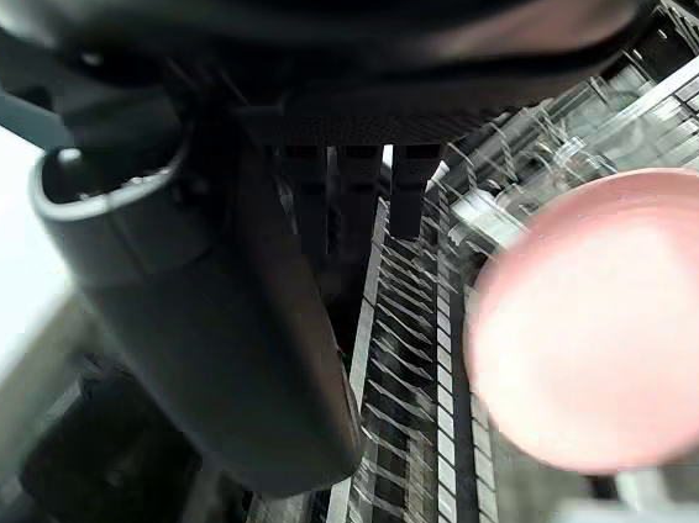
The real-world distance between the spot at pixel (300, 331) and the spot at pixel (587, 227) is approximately 11.0 in.
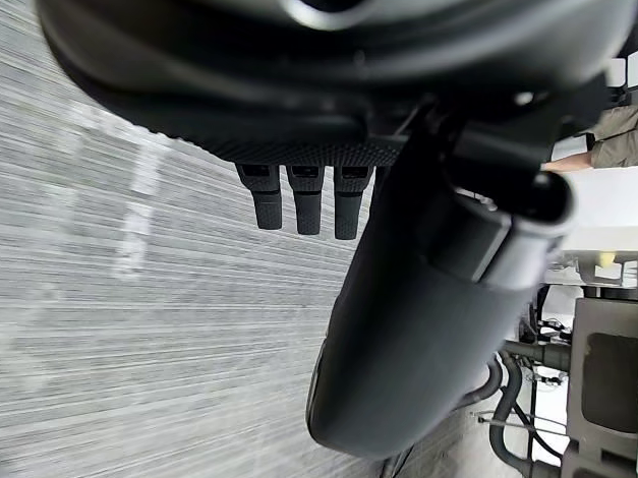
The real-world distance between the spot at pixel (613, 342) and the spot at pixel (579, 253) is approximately 9.1 in.
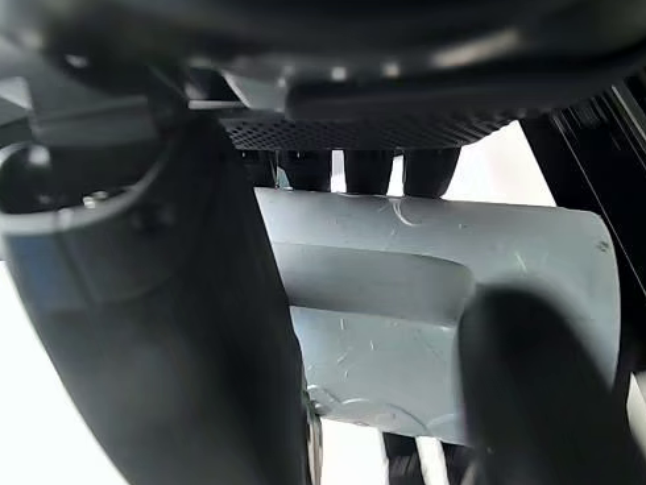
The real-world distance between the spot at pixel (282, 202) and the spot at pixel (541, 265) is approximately 2.7 in.
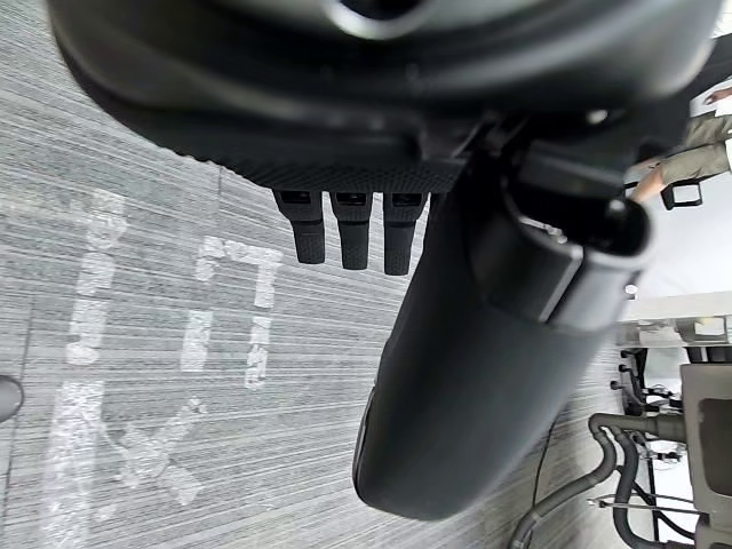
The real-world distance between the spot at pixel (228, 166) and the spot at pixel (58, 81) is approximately 28.2 in.
